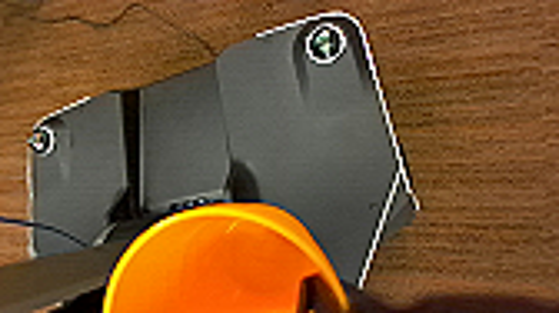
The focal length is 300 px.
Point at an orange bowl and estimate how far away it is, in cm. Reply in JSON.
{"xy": [221, 261], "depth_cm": 16.0}
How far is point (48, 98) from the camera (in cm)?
87.7
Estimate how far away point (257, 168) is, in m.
0.438
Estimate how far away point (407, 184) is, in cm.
38.6
